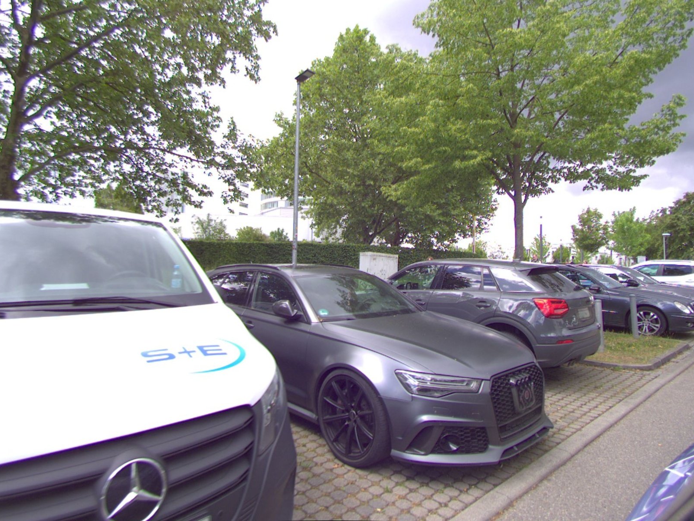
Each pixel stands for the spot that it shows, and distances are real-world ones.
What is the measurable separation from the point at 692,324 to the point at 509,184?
14.4 feet

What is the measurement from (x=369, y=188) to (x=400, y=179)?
11.4 m

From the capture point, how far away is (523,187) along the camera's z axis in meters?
8.84

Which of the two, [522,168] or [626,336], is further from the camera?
[522,168]

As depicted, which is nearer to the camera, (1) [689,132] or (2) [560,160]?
(1) [689,132]

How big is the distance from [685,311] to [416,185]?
5.74m

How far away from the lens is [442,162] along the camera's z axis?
9.08 metres

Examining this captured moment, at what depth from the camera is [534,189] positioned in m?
9.97

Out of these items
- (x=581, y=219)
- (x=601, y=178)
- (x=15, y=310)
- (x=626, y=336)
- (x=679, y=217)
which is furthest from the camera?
(x=679, y=217)

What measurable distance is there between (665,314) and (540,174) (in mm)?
3635

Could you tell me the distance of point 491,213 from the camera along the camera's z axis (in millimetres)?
33459

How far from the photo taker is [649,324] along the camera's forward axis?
8.99 metres

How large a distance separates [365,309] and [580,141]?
500cm

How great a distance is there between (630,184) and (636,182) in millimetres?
288

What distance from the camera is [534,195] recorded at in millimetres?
10047

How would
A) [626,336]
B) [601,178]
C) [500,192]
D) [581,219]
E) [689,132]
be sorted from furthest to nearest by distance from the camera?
[581,219], [500,192], [601,178], [626,336], [689,132]

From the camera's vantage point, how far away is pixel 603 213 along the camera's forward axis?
30504mm

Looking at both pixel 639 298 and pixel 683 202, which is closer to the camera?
pixel 639 298

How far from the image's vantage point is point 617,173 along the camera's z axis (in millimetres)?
9148

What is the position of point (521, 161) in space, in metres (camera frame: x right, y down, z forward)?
(3.51, -1.93, 8.81)

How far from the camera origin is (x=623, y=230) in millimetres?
37333

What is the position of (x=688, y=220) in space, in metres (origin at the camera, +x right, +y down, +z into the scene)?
(35.85, -4.01, 46.47)

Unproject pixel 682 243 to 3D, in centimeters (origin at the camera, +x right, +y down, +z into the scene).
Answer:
(3861, -185, 5079)
